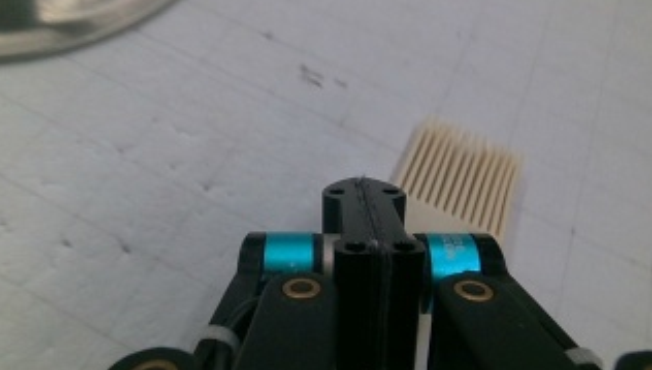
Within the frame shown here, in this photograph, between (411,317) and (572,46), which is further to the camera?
(572,46)

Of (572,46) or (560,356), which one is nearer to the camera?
(560,356)

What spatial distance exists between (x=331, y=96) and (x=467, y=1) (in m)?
0.071

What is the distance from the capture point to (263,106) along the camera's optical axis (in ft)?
0.438

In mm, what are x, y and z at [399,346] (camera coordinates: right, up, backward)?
(12, -27, -74)

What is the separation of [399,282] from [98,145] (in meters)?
0.092

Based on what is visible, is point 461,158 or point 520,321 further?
point 461,158

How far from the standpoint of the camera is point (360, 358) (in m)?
0.075

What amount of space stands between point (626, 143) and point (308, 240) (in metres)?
0.123

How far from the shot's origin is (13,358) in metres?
0.094

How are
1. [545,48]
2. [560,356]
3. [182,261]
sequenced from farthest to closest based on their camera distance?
1. [545,48]
2. [182,261]
3. [560,356]

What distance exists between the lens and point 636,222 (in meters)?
0.132

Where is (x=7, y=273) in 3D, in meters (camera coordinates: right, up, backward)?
(-0.075, -0.021, -0.102)

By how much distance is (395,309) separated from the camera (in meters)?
0.072

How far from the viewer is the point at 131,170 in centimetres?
11.8

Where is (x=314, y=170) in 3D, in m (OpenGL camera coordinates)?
(-0.003, 0.004, -0.126)

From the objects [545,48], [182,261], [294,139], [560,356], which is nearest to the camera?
[560,356]

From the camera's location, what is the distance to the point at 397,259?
0.232ft

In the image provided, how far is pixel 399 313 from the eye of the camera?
0.237ft

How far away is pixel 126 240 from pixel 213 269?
0.023m

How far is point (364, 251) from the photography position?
0.072m

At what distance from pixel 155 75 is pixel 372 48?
0.069 metres

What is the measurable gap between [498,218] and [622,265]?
36mm
